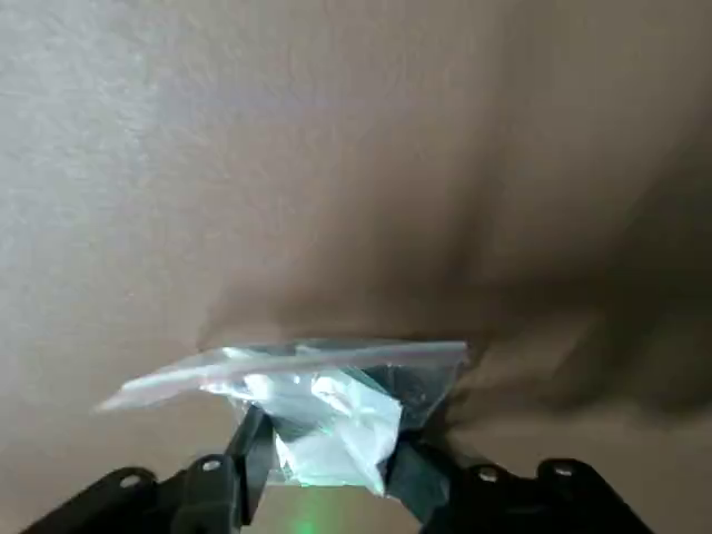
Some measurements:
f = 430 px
depth of the point at (491, 369) ... 12.1 centimeters.
nearer to lens (the point at (240, 235) / the point at (433, 81)) ... The point at (433, 81).
closer to viewer the point at (429, 464) vs the point at (338, 115) ... The point at (338, 115).
proximity winner the point at (137, 128) vs the point at (41, 494) ... The point at (137, 128).
